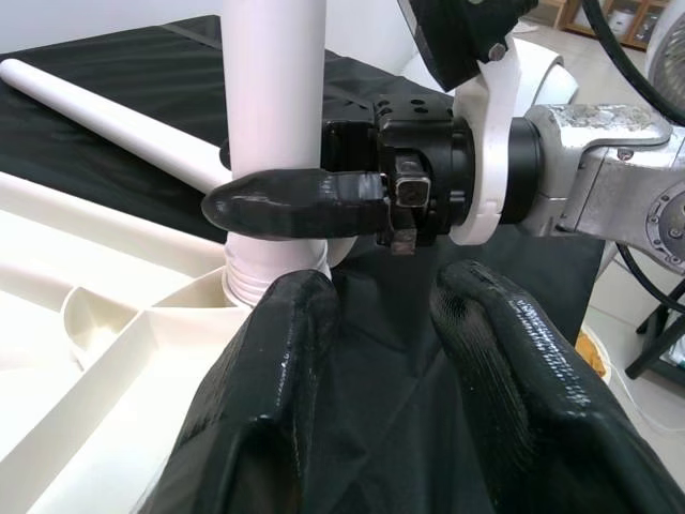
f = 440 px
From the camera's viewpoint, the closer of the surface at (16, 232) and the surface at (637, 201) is the surface at (637, 201).
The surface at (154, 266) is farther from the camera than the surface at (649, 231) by 0.07 m.
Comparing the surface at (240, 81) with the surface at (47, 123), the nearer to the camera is the surface at (240, 81).
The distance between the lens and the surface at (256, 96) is 0.15 m.
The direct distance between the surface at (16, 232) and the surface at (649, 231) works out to 0.33 m.
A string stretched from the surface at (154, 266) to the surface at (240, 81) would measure 0.14 m.
